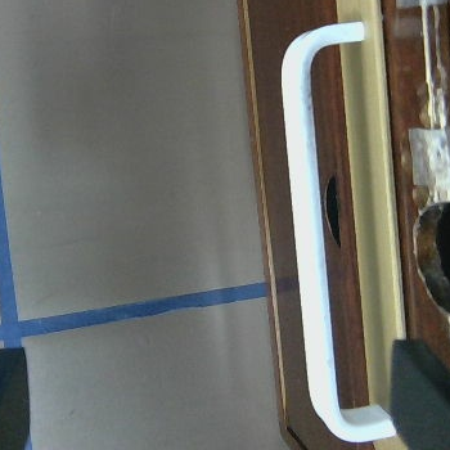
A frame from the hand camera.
Give the straight-line distance between the white handle and the tool tip. (in cm) Reply in plain English. Distance is 12.3 centimetres.
